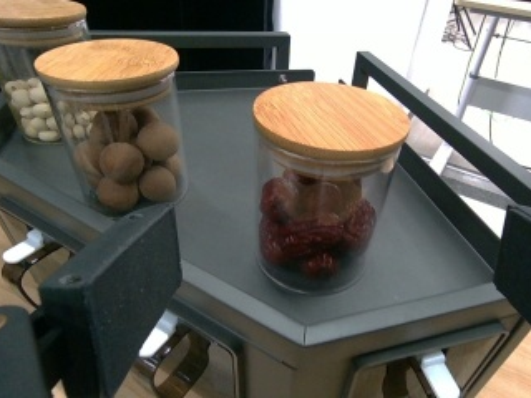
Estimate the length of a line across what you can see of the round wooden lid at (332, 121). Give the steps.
Actual size: about 5.7 cm
Opposite edges: (255, 115), (409, 128)
Apparent size = sqrt((409 - 255)^2 + (128 - 115)^2) = 155 px
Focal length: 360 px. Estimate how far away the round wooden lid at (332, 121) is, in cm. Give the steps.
Distance = focal length * actual size / apparent size = 360 * 5.7 / 155 = 13.2 cm
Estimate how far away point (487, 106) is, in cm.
178.1
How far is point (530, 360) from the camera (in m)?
0.267
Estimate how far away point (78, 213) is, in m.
0.170
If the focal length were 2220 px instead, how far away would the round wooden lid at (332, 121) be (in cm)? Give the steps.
Distance = focal length * actual size / apparent size = 2220 * 5.7 / 155 = 81.6 cm
